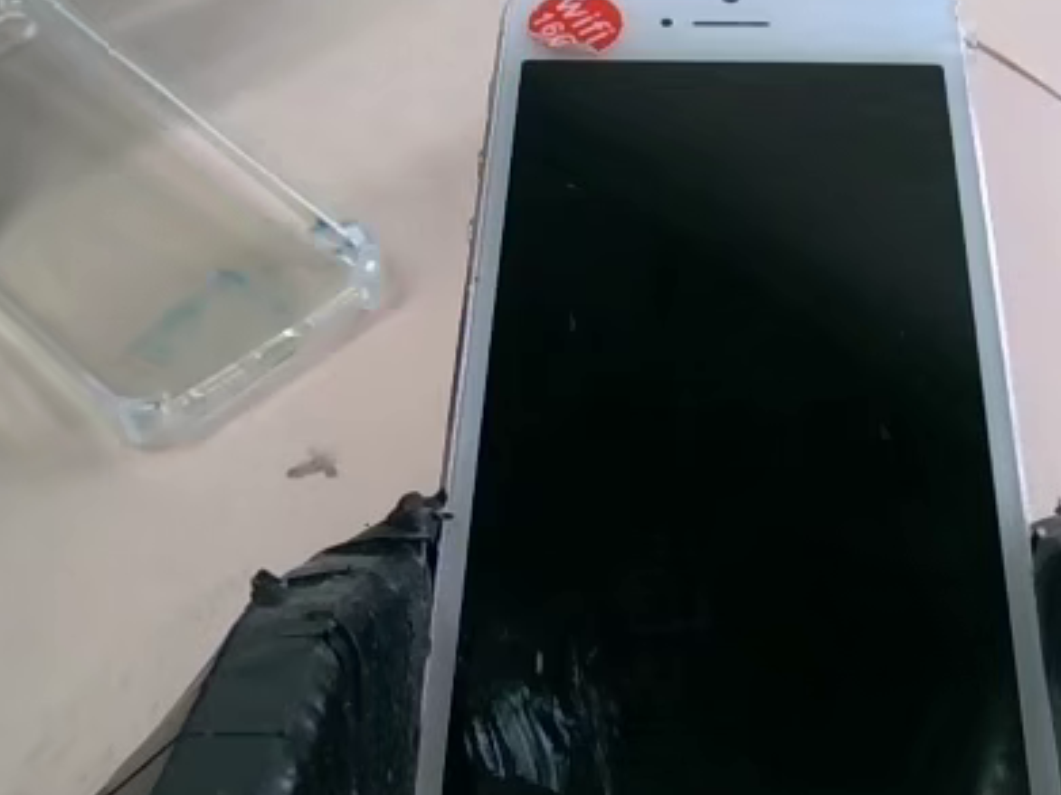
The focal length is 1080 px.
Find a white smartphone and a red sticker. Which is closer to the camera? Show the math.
White smartphone: pixel (731, 514), depth ~ 10.1 cm
Red sticker: pixel (576, 23), depth ~ 12.9 cm
Depths: 10.1 < 12.9
Answer: white smartphone
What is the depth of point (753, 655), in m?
0.095
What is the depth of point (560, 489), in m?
0.103
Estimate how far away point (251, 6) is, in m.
0.254
